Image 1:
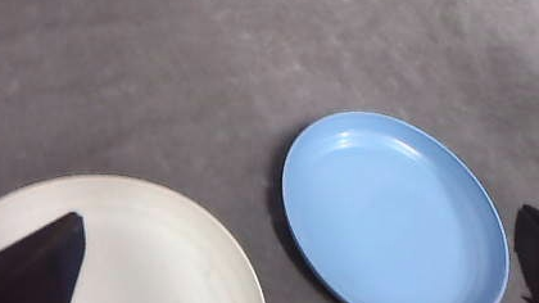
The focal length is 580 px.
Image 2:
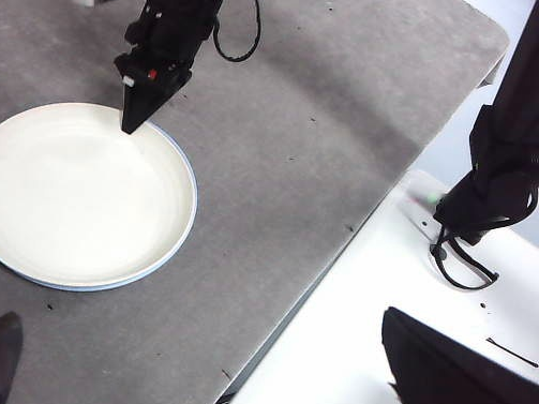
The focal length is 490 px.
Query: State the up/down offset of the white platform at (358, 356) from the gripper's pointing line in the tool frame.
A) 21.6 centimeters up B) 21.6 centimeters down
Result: B
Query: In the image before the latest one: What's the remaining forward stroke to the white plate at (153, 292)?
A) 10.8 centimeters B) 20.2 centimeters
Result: B
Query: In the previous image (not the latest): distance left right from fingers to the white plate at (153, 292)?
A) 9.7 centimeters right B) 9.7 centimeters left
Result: B
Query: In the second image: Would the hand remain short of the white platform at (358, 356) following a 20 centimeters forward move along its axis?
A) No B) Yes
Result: B
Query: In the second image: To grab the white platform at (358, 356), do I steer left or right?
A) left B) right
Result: B
